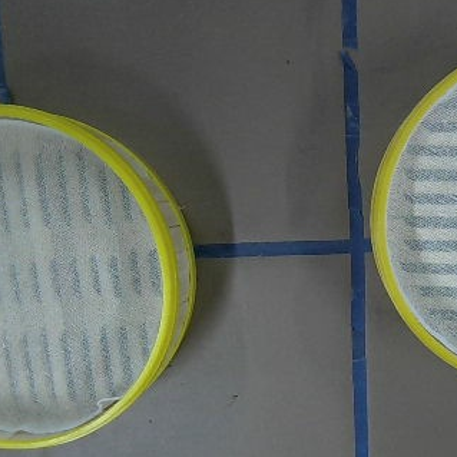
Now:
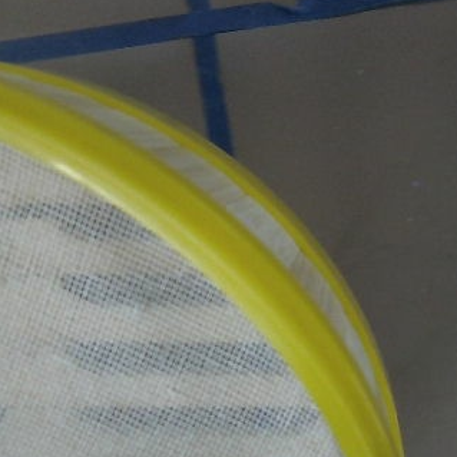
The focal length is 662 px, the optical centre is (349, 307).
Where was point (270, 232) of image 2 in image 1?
moved
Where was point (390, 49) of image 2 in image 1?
out of view
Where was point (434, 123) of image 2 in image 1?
out of view
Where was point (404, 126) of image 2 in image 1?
out of view
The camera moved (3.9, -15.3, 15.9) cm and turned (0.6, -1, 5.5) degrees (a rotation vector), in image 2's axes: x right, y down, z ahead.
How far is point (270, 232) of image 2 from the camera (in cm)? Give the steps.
Same point in image 1: it moved, so can't triangulate
Depth ≈ 11.7 cm
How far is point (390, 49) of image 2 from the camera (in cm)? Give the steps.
Same point in image 1: out of view, so can't triangulate
Depth ≈ 28.2 cm
